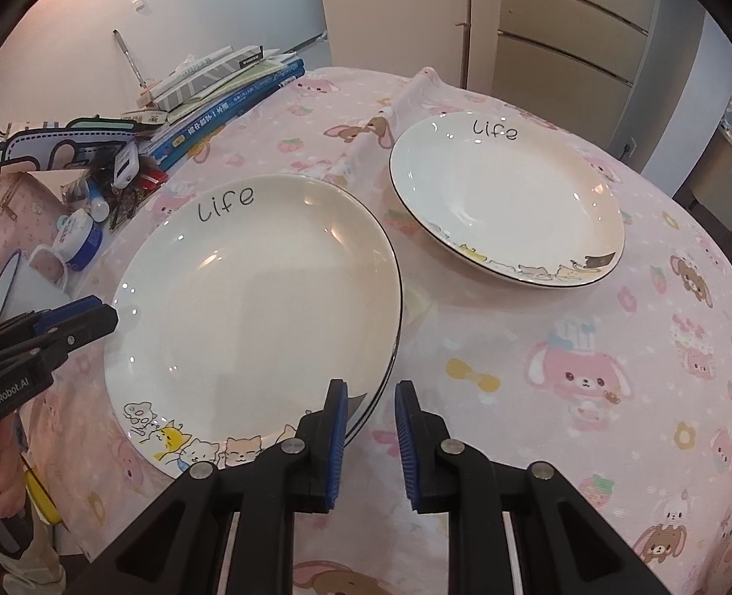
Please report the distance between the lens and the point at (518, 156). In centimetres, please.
24.9
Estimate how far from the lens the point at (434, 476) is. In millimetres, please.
68
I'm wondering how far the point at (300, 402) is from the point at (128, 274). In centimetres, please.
15.7
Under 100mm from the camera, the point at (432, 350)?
no
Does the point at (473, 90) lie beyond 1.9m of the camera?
no
